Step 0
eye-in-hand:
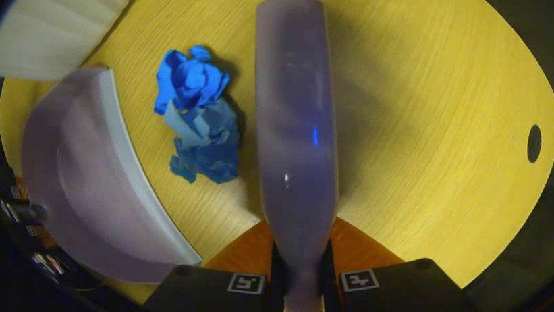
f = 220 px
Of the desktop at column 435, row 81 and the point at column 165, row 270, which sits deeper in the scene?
the point at column 165, row 270

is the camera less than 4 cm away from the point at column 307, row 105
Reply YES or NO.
NO

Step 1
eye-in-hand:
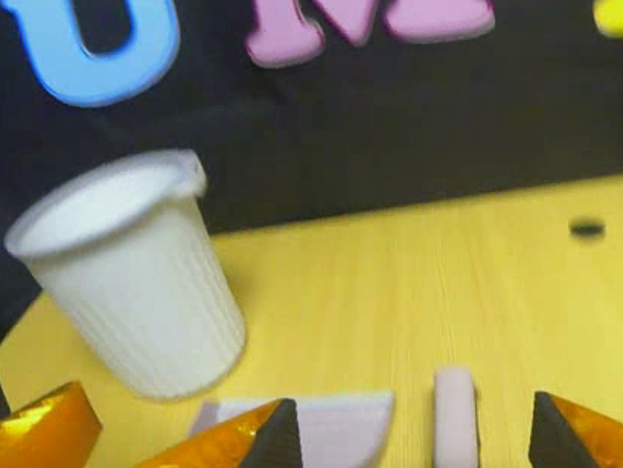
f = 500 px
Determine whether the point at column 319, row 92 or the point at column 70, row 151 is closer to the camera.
the point at column 319, row 92

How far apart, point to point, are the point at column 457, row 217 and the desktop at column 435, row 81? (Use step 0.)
roughly 15.4 cm

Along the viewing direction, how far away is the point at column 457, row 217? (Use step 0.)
roughly 15.3 cm

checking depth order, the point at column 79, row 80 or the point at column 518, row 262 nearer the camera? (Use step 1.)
the point at column 518, row 262

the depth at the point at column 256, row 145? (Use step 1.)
roughly 50.7 cm

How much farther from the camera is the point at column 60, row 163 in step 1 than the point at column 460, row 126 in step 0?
43.1 cm

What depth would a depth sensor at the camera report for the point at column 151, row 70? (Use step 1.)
roughly 46.5 cm

